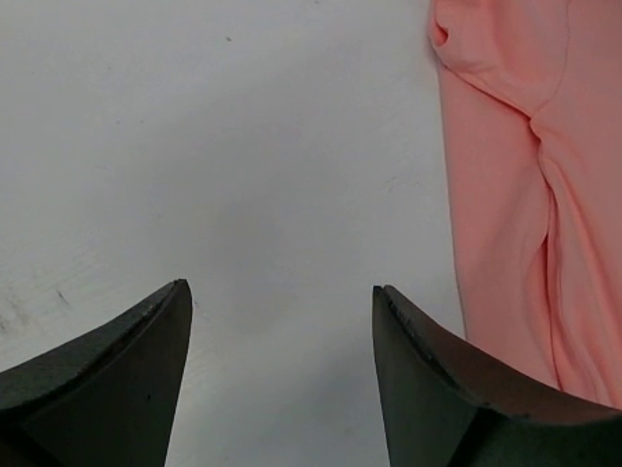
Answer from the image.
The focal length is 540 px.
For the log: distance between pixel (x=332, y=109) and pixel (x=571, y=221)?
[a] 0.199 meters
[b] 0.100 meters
[a] 0.199 meters
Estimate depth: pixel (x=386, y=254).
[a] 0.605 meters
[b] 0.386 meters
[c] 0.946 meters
[b] 0.386 meters
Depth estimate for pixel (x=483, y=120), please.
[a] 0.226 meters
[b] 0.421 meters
[b] 0.421 meters
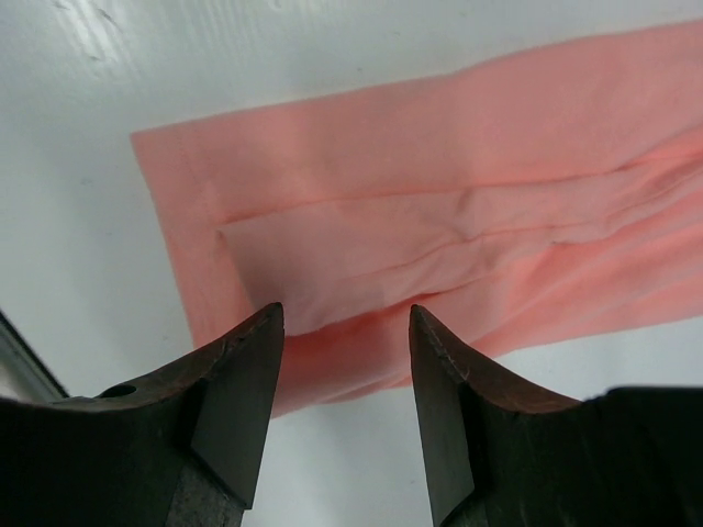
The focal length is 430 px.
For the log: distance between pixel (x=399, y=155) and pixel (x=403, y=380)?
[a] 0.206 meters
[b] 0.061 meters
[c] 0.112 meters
[c] 0.112 meters
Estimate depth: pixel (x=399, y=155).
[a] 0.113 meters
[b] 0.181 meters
[b] 0.181 meters
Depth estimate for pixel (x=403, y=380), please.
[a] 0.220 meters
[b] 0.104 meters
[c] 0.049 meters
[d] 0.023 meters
[a] 0.220 meters
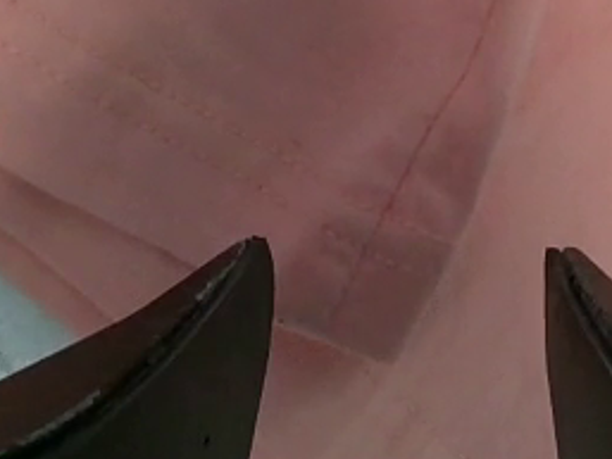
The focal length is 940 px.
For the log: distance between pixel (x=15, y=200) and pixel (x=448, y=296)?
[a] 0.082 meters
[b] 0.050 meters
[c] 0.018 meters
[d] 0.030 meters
[a] 0.082 meters
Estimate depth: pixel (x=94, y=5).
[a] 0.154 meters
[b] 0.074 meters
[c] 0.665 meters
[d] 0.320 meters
[a] 0.154 meters
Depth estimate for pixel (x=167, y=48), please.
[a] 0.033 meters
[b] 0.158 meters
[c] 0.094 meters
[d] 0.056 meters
[b] 0.158 meters
